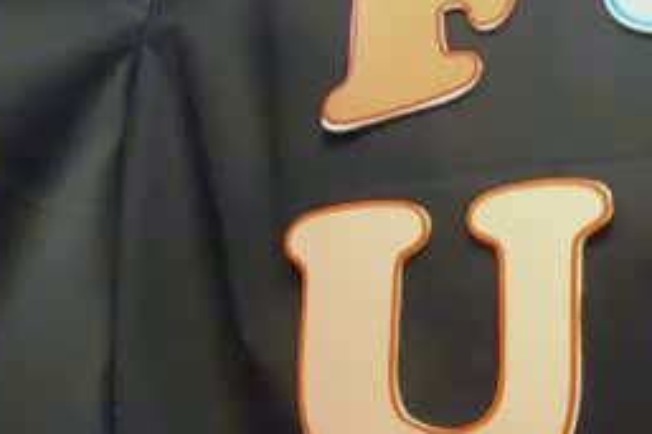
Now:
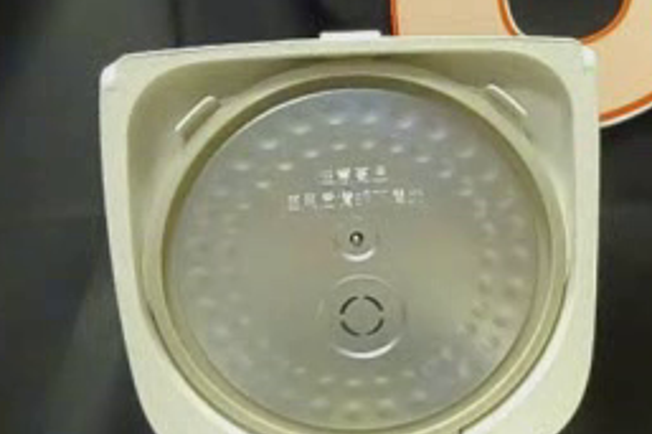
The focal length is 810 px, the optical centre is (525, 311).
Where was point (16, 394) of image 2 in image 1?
out of view
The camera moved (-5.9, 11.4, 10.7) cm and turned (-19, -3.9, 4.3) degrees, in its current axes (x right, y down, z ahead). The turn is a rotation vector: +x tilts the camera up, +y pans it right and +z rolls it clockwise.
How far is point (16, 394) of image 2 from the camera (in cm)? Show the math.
Same point in image 1: out of view, so can't triangulate
Depth ≈ 63.9 cm
